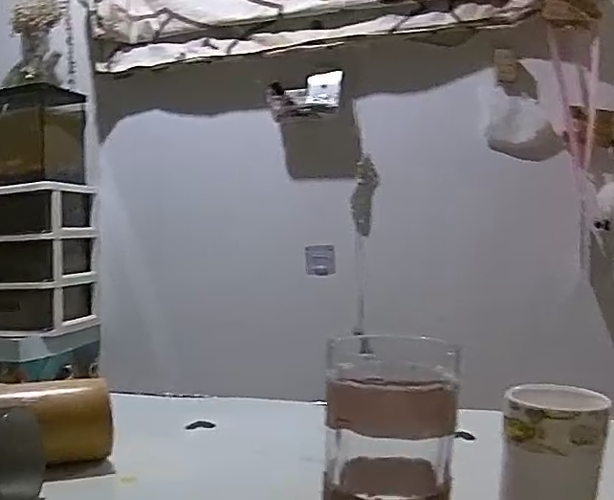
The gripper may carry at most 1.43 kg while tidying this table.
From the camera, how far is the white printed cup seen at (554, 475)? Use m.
I'd say 0.36 m.
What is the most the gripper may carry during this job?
The gripper may carry at most 1.43 kg.
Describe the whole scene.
A pale table stands in front of a light grey wall, with a clear glass, a white cup with a printed band and a tan cylinder lying on its side. Behind it on the left is a dark drawer unit with a white frame. Several things hang on or are fixed to the wall, including a whitish plastic bag, and a patterned cloth runs along the top.
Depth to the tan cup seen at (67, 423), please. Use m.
That's 0.53 m.
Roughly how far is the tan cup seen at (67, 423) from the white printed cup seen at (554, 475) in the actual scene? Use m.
Around 0.37 m.
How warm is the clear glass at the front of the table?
I can't tell the temperature of the glass from a photo.
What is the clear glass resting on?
The clear glass is resting on the pale table.
